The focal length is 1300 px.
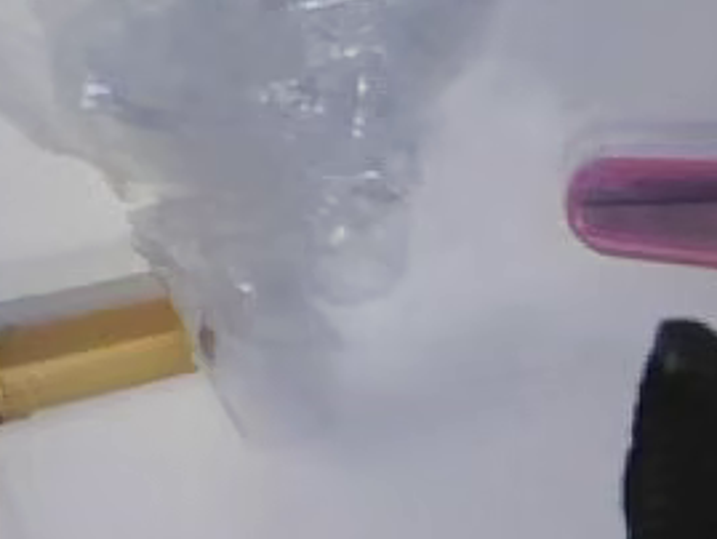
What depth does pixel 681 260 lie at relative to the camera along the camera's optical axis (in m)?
0.193

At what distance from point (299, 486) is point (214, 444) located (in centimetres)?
1.5

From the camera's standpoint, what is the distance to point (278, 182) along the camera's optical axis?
0.198 meters

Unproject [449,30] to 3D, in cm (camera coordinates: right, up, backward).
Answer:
(1.3, 3.5, -18.9)

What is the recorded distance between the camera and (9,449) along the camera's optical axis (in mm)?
215

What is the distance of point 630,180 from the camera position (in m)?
0.190

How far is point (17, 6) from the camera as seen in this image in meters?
0.195

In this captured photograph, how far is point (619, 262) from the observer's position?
196 mm

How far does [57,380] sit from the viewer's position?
0.653 ft

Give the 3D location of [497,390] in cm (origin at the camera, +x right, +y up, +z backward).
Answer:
(2.1, -1.8, -20.3)

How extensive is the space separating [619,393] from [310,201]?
5.4cm

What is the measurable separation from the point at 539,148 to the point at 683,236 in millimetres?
24

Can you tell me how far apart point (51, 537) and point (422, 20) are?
0.338ft

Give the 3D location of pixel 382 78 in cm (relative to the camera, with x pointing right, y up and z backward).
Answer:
(0.4, 2.8, -19.2)

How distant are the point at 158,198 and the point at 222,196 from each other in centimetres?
1.0

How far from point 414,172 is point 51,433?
0.238ft

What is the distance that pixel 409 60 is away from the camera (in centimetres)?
19.1

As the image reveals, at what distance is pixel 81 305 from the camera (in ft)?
0.677
